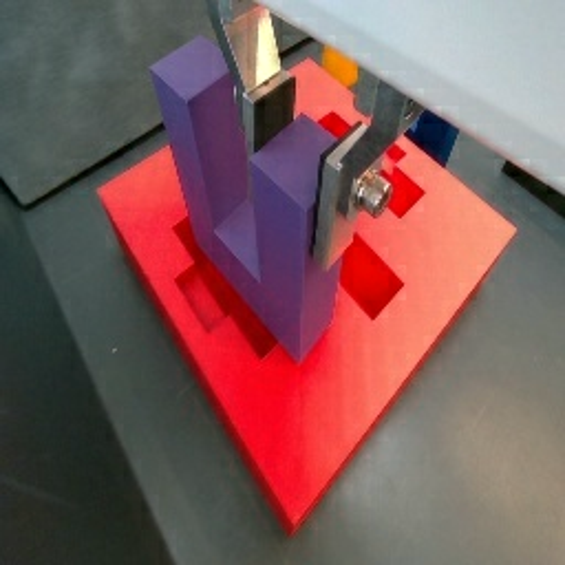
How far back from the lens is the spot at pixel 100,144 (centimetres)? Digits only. 35
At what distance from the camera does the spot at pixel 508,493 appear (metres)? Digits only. 0.23
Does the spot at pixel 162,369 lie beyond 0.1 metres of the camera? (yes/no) yes
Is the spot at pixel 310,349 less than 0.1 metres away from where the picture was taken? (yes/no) no
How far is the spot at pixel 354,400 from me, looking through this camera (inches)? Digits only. 8
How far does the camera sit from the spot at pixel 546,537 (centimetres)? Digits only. 22
